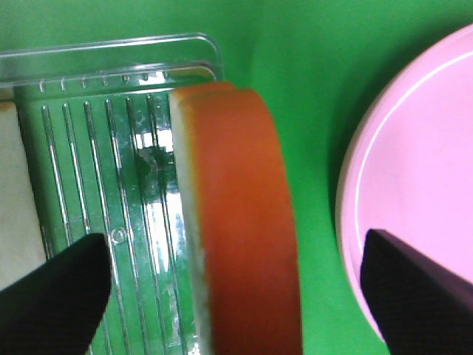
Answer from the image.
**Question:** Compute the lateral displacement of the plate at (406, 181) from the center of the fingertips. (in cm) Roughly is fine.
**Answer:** Right 10 cm.

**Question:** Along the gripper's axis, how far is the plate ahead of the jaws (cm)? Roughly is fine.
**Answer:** 9 cm.

